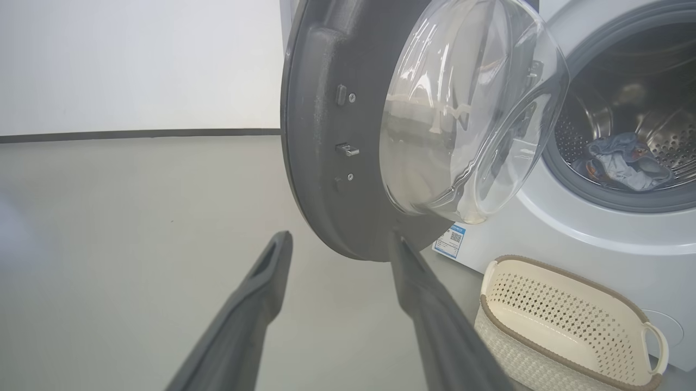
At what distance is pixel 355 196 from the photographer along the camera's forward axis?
0.884 feet

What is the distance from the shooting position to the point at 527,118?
0.990 feet

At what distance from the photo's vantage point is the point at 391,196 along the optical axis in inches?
12.25

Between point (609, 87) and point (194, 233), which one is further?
point (194, 233)

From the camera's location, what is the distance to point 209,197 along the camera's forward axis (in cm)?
106.1

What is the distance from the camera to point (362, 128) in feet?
0.775

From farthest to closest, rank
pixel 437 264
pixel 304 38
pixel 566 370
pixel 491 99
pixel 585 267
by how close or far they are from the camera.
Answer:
1. pixel 437 264
2. pixel 585 267
3. pixel 566 370
4. pixel 491 99
5. pixel 304 38

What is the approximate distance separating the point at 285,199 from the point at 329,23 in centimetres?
89.8

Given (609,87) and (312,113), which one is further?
(609,87)

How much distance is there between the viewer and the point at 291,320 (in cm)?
60.2

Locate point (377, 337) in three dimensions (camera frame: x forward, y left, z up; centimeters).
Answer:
(56.8, -6.4, -31.8)

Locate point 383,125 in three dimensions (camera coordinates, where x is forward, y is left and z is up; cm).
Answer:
(26.6, -3.6, 6.4)

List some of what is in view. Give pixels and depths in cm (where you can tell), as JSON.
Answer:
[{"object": "door", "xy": [321, 162], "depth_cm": 22.4}, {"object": "dark baseboard", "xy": [135, 132]}]

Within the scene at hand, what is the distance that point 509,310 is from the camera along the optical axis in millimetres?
618

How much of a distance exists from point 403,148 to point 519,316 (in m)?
0.589

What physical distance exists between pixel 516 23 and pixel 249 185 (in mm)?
1080

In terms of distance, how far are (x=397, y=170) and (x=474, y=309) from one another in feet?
1.664

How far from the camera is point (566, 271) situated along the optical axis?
54.8 centimetres
